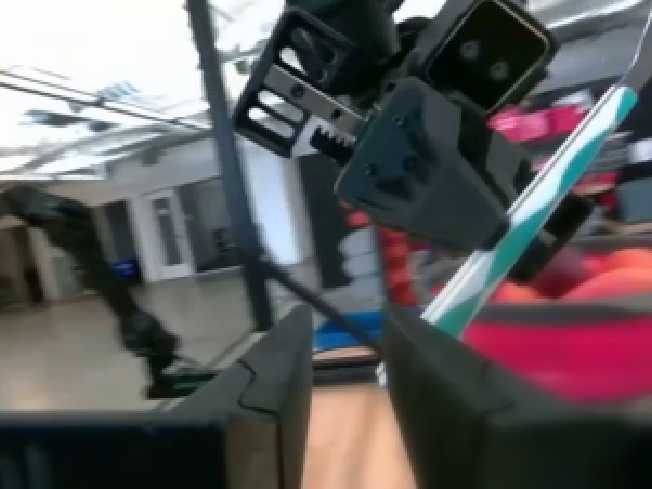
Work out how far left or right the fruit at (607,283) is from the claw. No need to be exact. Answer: 0.18 meters right
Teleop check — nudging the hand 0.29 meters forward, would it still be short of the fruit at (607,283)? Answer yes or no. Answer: No
